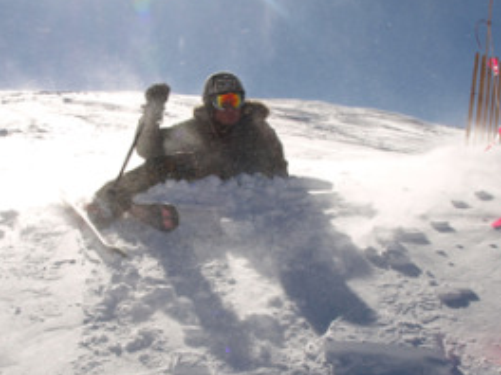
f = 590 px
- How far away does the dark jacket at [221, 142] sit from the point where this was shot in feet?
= 9.5
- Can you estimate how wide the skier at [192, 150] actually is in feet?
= 1.7
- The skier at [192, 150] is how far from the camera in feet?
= 9.2
